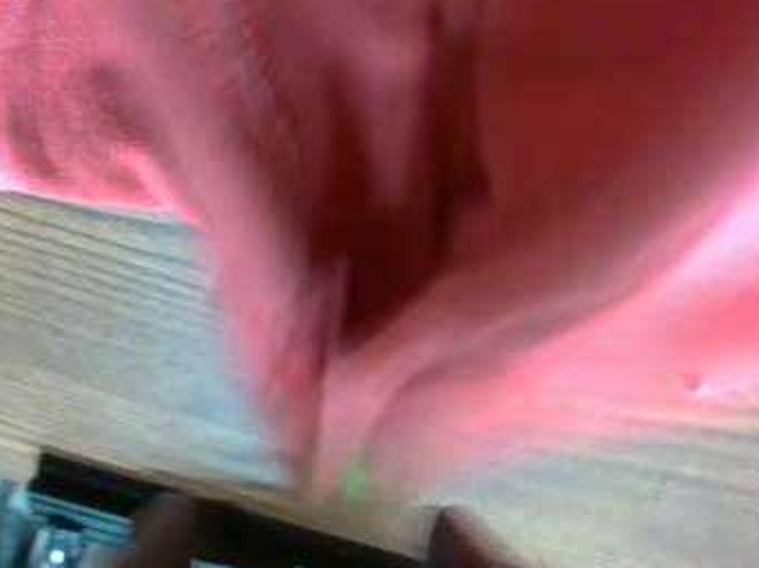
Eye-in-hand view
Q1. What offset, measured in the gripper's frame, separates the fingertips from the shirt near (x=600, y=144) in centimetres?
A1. Right: 5 cm, then up: 4 cm, then forward: 6 cm

